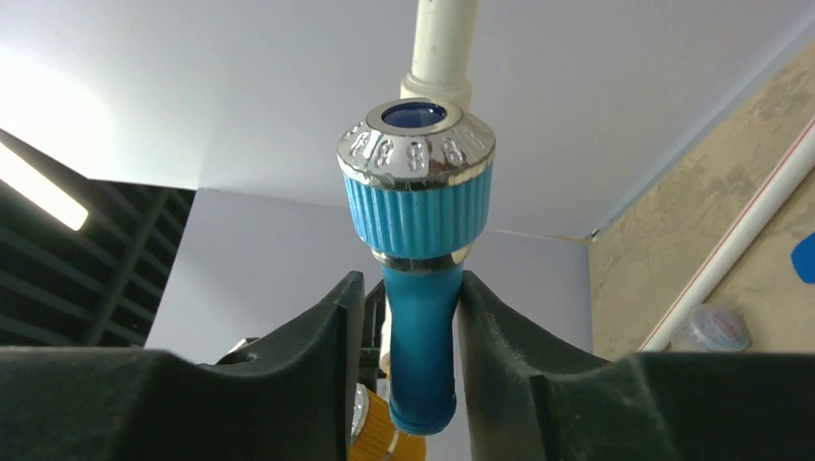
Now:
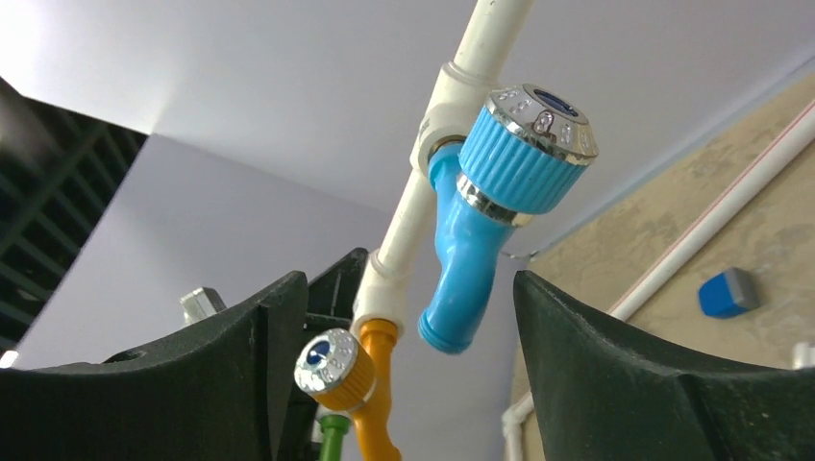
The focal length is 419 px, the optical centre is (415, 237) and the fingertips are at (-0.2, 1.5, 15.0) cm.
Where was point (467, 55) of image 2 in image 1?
[422, 62]
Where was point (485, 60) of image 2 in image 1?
[441, 65]
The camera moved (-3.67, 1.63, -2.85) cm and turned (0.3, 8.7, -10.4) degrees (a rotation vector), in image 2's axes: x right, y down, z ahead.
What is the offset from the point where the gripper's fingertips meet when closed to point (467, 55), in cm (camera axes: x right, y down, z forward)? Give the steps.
Same point in image 1: (422, 62)
Lens distortion: small
Without the rotation = (422, 62) rotated by (-0.3, -8.7, 10.4) degrees = (390, 62)
Disparity in x = 390 - 467 = -77 px
Pixels from centre = 390 - 415 = -25 px
Depth = (focal length * move right - pixels from centre * move ahead) / disparity = (419 * (-3.67) - (-25) * (-2.85)) / (-77) = (-1537.73 - 71.25) / (-77) = -1608.98 / (-77) = 20.9 cm
Right of the camera = (x - centre x) * depth / focal length = (467 - 415) * 20.9 / 419 = 2.6 cm
Down from the camera = (y - centre y) * depth / focal length = (55 - 237) * 20.9 / 419 = -9.1 cm
From the fingertips = (right, down, depth) - fingertips = (2.6, -9.1, 20.9) - (-0.2, 1.5, 15.0) = (2.8, -10.6, 5.9) cm
Between the fingers? no
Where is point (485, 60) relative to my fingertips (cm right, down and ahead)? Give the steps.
Same point in image 1: (441, 65)
Lens distortion: small
Without the rotation = (441, 65) rotated by (-0.3, -8.7, 10.4) degrees = (408, 70)
Disparity in x = 408 - 485 = -77 px
Pixels from centre = 408 - 415 = -7 px
Depth = (focal length * move right - pixels from centre * move ahead) / disparity = (419 * (-3.67) - (-7) * (-2.85)) / (-77) = (-1537.73 - 19.95) / (-77) = -1557.68 / (-77) = 20.2 cm
Right of the camera = (x - centre x) * depth / focal length = (485 - 415) * 20.2 / 419 = 3.4 cm
Down from the camera = (y - centre y) * depth / focal length = (60 - 237) * 20.2 / 419 = -8.5 cm
From the fingertips = (right, down, depth) - fingertips = (3.4, -8.5, 20.2) - (-0.2, 1.5, 15.0) = (3.6, -10.0, 5.2) cm
Between the fingers? no
